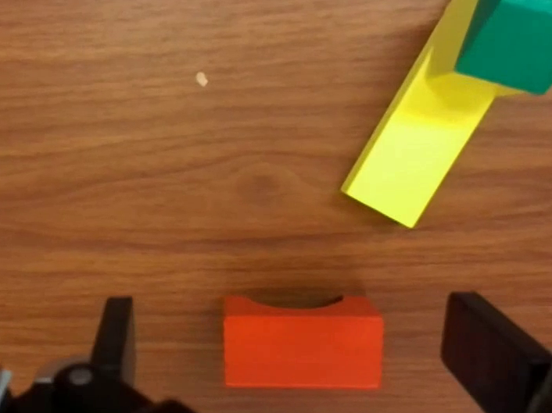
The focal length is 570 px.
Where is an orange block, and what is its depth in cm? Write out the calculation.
Location: (302, 349)
Edges: (223, 342), (384, 343)
Size in pixels = √((384 − 223)² + (343 − 342)²) = 161 px
Physical size ≈ 6.1 cm
Distance from the camera = focal length × physical size / size in pixels = 570 × 6.1 / 161 = 21.6 cm
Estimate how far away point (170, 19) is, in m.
0.236
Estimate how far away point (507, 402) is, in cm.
13.1
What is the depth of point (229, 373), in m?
0.227
